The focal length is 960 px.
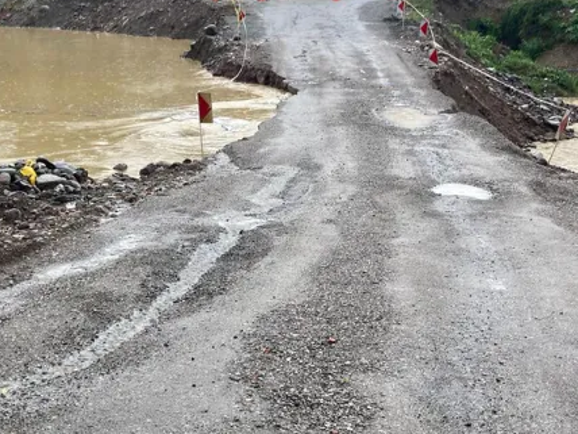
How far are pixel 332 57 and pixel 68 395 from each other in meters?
22.3

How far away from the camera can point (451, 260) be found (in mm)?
9966

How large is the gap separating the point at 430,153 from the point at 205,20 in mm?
29729

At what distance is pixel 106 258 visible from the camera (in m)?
9.90

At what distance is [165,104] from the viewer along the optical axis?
2544cm

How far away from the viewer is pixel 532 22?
3867 cm

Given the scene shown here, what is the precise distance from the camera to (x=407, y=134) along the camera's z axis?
57.5 feet

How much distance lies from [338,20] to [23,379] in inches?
1215

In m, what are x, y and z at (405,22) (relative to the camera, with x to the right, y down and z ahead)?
(4.17, -6.95, 34.13)

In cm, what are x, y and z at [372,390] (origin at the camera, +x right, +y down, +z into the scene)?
(58, 122, 686)

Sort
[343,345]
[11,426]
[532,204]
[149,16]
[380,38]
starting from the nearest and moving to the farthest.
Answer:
[11,426]
[343,345]
[532,204]
[380,38]
[149,16]

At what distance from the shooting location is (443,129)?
18158 millimetres

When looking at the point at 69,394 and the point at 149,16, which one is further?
the point at 149,16

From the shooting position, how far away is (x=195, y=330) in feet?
26.1

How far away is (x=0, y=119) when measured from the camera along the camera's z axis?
23.0m

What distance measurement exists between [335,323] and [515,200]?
548cm

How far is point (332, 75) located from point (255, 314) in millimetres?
17619

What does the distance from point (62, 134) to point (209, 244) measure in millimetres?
11430

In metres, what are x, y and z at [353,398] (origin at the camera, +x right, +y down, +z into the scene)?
(0.44, 1.25, 6.72)

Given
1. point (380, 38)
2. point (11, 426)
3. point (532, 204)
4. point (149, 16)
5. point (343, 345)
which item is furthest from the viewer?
point (149, 16)

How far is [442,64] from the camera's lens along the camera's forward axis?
2593 cm

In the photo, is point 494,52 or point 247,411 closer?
point 247,411

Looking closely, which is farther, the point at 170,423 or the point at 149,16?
the point at 149,16
